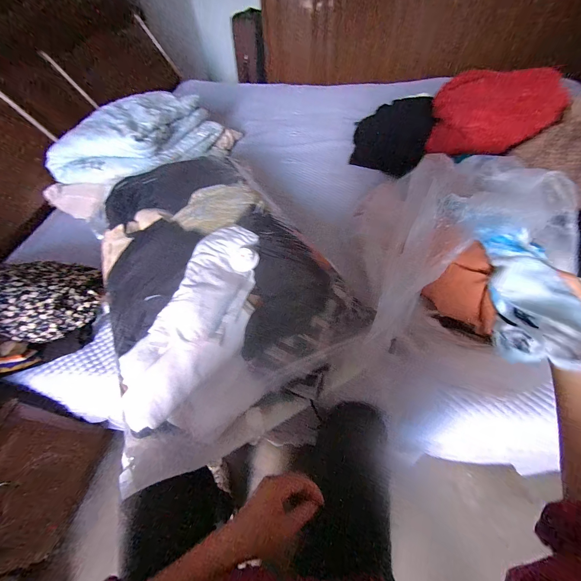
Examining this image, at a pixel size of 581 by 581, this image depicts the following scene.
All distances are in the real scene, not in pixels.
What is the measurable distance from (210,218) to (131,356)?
314mm

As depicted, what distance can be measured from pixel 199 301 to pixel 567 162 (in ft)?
2.527

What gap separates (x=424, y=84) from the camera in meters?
1.181

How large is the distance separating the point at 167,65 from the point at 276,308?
6.430 ft

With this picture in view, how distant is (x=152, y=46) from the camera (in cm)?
149.3

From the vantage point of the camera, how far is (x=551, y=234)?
457 mm

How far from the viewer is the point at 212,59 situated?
2.179 m

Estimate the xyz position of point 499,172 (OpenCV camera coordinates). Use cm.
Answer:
(39.5, -22.2, 49.1)

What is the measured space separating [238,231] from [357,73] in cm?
190.1

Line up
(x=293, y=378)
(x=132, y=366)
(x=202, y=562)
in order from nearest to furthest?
(x=202, y=562)
(x=132, y=366)
(x=293, y=378)

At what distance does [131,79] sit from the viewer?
1451 millimetres

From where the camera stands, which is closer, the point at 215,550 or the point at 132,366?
the point at 215,550

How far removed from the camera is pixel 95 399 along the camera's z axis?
2.405 feet

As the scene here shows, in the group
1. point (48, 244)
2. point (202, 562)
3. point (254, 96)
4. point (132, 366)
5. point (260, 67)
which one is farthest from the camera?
point (260, 67)

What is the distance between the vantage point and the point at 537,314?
0.265 meters

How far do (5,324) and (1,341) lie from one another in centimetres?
4.4

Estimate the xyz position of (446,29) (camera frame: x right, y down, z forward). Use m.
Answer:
(0.912, -1.527, 1.521)

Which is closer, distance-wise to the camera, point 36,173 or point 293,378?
point 293,378

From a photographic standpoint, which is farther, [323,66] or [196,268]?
[323,66]

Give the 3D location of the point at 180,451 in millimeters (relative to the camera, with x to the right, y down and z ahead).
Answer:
(-175, 256, 412)

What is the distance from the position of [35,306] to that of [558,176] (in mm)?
984

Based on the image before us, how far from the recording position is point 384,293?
0.433 m

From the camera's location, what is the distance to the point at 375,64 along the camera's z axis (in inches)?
67.01
